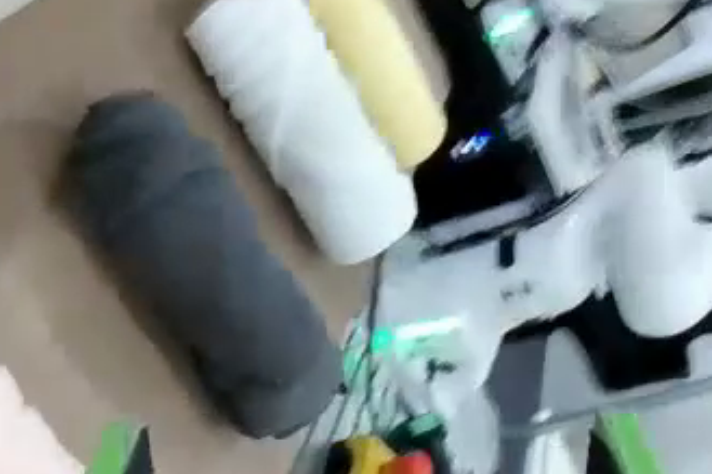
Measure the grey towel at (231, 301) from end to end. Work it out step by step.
Physical size: about 20.2 cm
Edges: (89, 110), (316, 414)
Apparent size = sqrt((316 - 89)^2 + (414 - 110)^2) = 379 px
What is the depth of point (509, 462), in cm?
114.9
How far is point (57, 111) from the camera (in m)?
0.397
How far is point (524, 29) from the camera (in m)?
1.966
